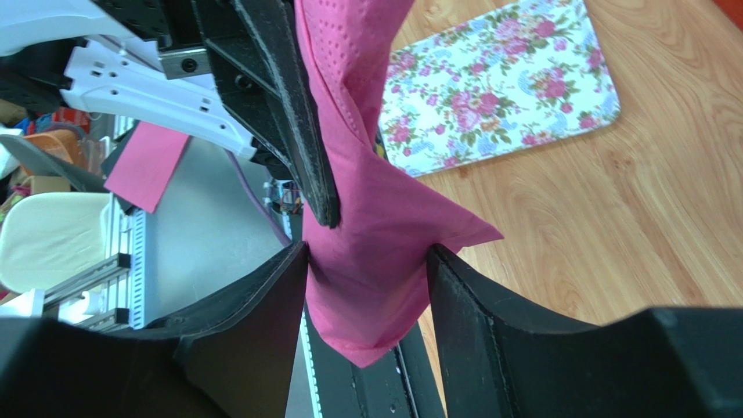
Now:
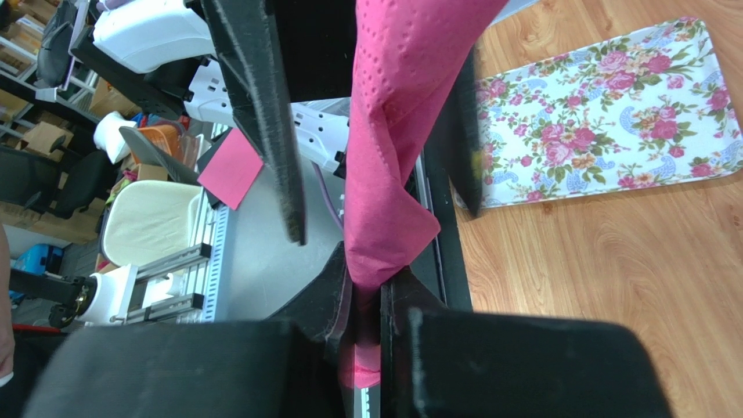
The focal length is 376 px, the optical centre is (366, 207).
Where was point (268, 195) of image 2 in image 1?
[188, 192]
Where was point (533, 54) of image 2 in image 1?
[436, 25]
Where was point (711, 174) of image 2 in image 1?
[595, 125]
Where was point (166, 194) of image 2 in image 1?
[70, 206]
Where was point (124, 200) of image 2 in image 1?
[17, 219]
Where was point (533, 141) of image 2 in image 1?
[444, 110]
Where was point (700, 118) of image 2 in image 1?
[582, 76]
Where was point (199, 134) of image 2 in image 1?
[104, 137]
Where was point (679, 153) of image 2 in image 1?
[568, 109]
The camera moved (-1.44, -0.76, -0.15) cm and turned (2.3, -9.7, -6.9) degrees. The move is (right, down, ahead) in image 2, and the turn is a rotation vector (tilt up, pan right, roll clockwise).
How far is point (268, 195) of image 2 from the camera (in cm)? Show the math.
Same point in image 1: (188, 192)
Lens distortion: small
Corrected for the turn = (188, 192) rotated by (-2.3, 9.7, 6.9) degrees = (263, 191)
Disparity in x = 263 - 268 = -5 px, too small to triangulate
Depth by eye: about 78.0 cm
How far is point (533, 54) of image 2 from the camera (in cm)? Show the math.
Same point in image 1: (436, 25)
Lens distortion: small
Corrected for the turn = (436, 25) rotated by (-2.3, 9.7, 6.9) degrees = (524, 48)
Disparity in x = 524 - 533 = -9 px, too small to triangulate
Depth by eye: about 55.6 cm
